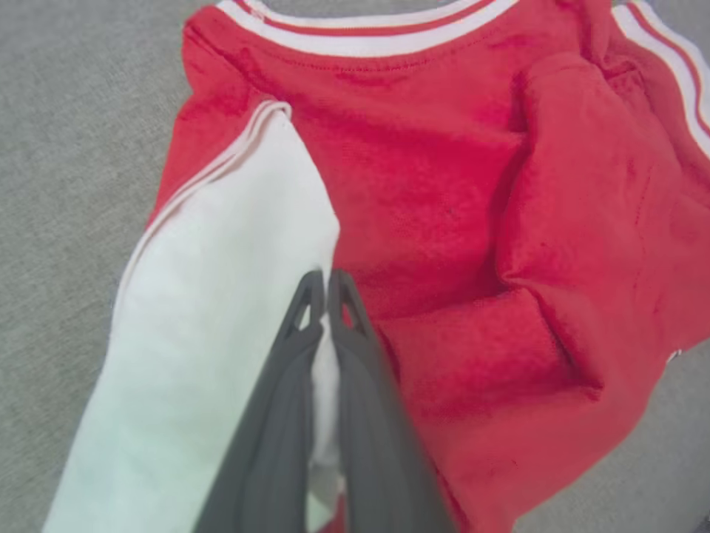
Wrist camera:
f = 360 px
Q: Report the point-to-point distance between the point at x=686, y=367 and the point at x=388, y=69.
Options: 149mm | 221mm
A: 221mm
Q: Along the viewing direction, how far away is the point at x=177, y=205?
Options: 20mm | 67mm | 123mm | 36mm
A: 123mm
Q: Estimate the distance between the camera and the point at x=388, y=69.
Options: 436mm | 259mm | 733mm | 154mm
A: 154mm
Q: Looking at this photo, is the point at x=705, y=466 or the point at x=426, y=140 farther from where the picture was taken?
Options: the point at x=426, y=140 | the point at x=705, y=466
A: the point at x=705, y=466
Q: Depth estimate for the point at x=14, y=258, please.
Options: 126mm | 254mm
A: 126mm
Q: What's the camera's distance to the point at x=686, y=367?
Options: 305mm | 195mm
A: 195mm
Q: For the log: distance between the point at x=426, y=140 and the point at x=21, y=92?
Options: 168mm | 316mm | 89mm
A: 168mm
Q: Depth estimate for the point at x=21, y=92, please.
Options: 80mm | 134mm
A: 134mm
